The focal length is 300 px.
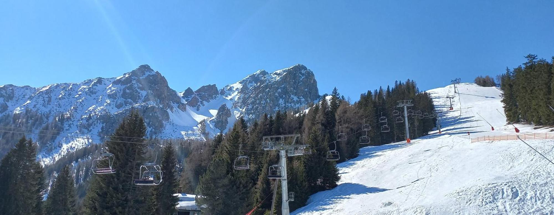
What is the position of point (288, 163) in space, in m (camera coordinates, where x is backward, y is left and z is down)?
(-34.12, -1.32, 6.23)

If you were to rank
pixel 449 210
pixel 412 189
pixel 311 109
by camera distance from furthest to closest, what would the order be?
pixel 311 109 > pixel 412 189 > pixel 449 210

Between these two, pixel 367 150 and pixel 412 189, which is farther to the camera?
pixel 367 150

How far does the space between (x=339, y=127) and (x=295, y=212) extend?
27.5 m

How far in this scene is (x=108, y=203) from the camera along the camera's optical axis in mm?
22250

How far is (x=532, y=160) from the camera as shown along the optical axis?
20.7 metres

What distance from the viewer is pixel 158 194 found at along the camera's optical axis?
28516mm

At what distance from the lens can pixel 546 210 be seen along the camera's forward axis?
47.6 feet

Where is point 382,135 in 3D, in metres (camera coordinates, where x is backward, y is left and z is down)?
(-60.44, -21.04, 5.53)

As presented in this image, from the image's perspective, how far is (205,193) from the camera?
27625mm

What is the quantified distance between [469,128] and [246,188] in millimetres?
49573

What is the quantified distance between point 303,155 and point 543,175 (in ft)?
69.9

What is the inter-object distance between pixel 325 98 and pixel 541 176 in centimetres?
4448

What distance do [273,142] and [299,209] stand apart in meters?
7.66

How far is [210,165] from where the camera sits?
1184 inches

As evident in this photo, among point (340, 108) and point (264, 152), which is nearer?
point (264, 152)

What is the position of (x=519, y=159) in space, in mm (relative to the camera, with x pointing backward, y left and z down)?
(-21656, -17260, 3677)

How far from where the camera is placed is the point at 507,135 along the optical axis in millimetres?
29250

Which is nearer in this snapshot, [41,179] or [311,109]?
[41,179]

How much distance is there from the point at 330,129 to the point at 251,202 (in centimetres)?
2861

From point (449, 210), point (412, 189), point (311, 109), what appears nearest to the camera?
point (449, 210)

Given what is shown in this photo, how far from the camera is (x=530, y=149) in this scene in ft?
75.6

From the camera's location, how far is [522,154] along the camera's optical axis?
22344 mm
